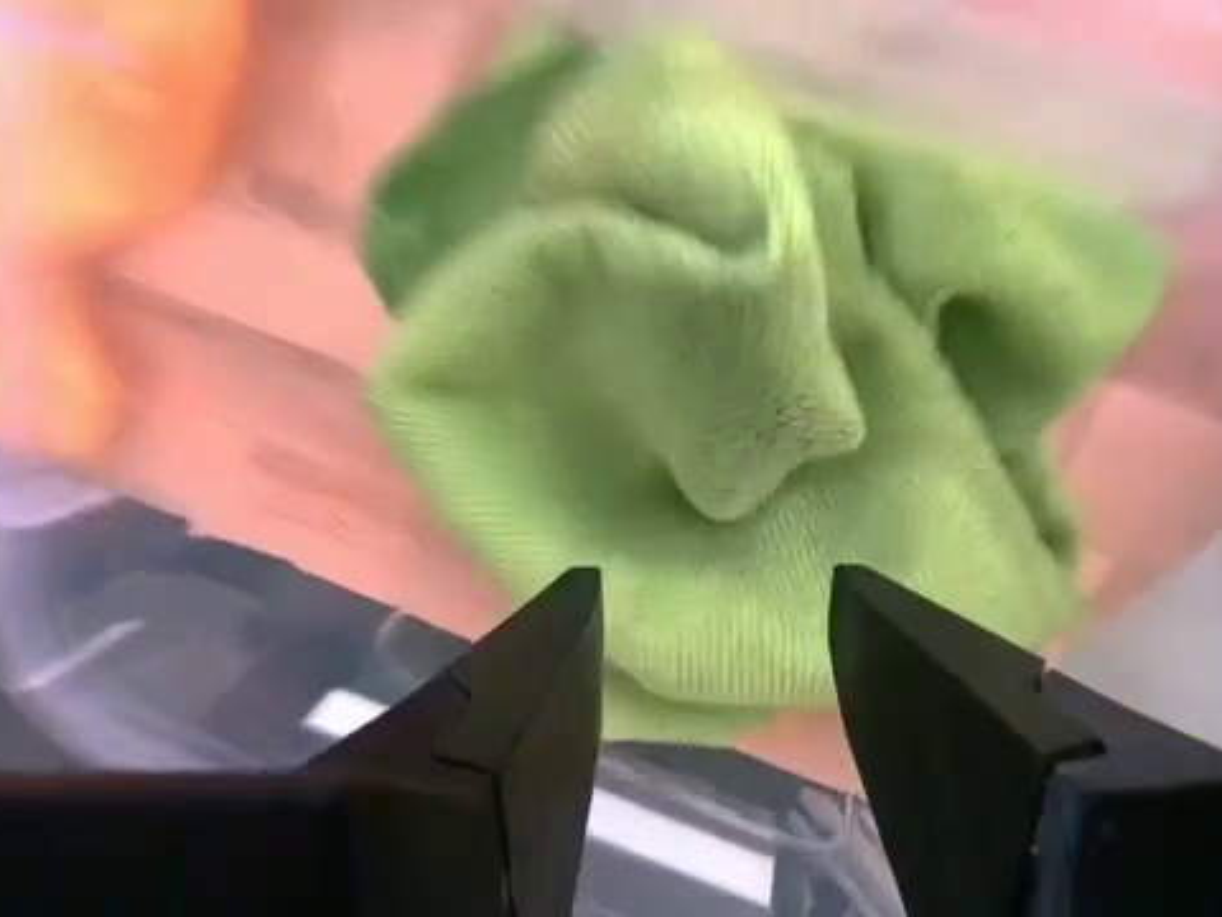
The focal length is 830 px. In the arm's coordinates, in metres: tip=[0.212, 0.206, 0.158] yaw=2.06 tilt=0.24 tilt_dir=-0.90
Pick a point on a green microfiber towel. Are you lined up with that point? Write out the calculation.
Green microfiber towel: pixel (762, 314)
Going straight down, the gripper lands at: (764, 477)
Offset right in the image ≈ -0.001 m
Offset up in the image ≈ 0.031 m
Image right, in the arm's axes = (cos(yaw), sin(yaw)) = (cos(2.06), sin(2.06)) = (-0.470, 0.883)
Image up, in the arm's axes = (-sin(yaw), cos(yaw)) = (-0.883, -0.470)
Move = offset right × image right + offset up × image up = -0.001 × (-0.470, 0.883) + 0.031 × (-0.883, -0.470) = (-0.027, -0.015) m
Goal = tip + move = (0.212, 0.206) + (-0.027, -0.015) = (0.185, 0.191) m
Length of the move = √((-0.027)² + (-0.015)²) = 0.031 m
Lined up (within 0.02 m)? 0.031 ≥ 0.02, so no
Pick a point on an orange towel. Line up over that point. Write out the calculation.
Orange towel: pixel (133, 105)
Going straight down, the gripper lands at: (764, 477)
Offset right in the image ≈ -0.232 m
Offset up in the image ≈ 0.062 m
Image right, in the arm's axes = (cos(yaw), sin(yaw)) = (cos(2.06), sin(2.06)) = (-0.470, 0.883)
Image up, in the arm's axes = (-sin(yaw), cos(yaw)) = (-0.883, -0.470)
Move = offset right × image right + offset up × image up = -0.232 × (-0.470, 0.883) + 0.062 × (-0.883, -0.470) = (0.054, -0.234) m
Goal = tip + move = (0.212, 0.206) + (0.054, -0.234) = (0.266, -0.028) m
Length of the move = √(0.054² + (-0.234)²) = 0.240 m
Already lined up (within 0.02 m)? 0.240 ≥ 0.02, so no
